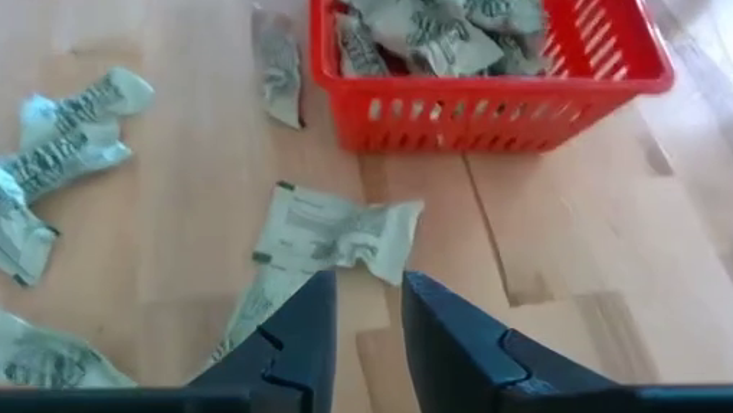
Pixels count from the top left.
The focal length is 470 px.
From the camera's viewpoint, the closer of the point at [127, 212] and the point at [162, 84] is the point at [127, 212].
The point at [288, 19] appears at a camera distance of 225 mm.
The camera's distance to the point at [373, 12] comes out to 206 mm.
The point at [609, 210] is at a depth of 192 mm.
Straight-line distance, the point at [162, 84] to the point at [127, 212]: 63 mm.
